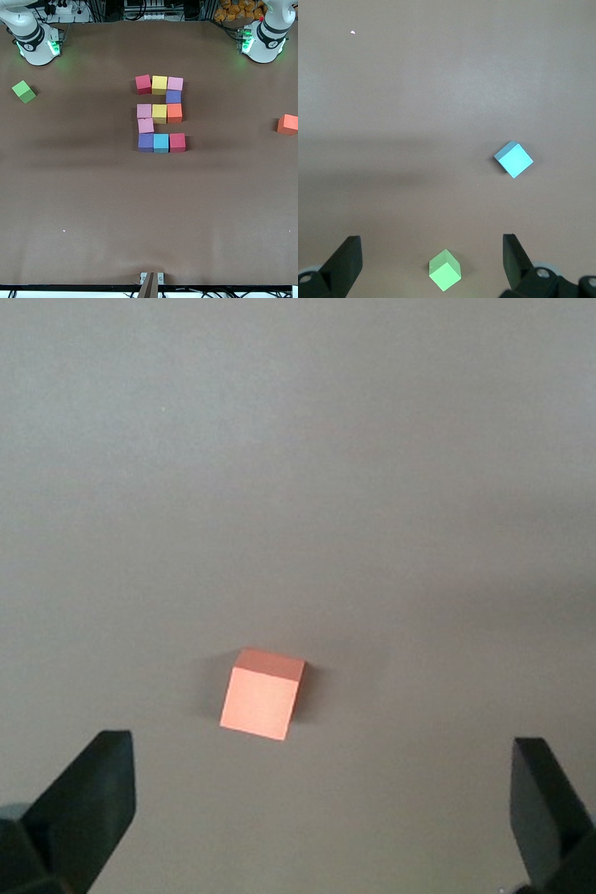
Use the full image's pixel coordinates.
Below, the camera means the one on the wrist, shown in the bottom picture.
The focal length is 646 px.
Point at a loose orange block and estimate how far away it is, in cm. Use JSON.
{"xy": [261, 695], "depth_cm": 59.4}
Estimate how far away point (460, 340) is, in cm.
60.7
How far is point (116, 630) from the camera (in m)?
0.65
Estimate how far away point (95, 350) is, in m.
0.61
